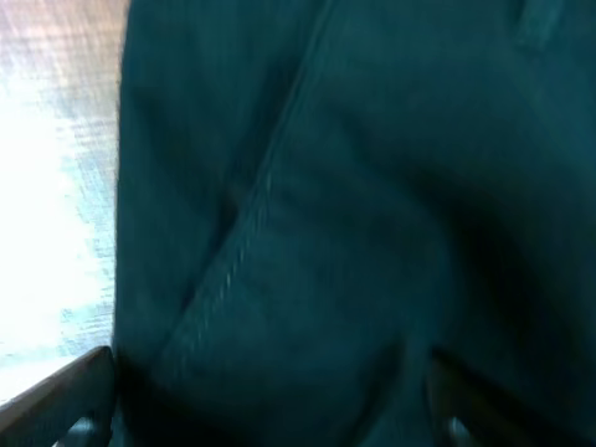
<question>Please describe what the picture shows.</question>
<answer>A dark teal piece of cloth with a stitched seam lies on a shiny wood-like surface, with dark gripper fingers visible at the lower edge.</answer>
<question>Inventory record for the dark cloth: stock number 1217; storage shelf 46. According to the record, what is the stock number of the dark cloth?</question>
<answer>1217</answer>
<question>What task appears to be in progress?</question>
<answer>Apparently handling a piece of cloth.</answer>
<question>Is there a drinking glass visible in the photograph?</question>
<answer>No, there is not.</answer>
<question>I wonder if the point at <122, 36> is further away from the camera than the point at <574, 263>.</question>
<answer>no</answer>
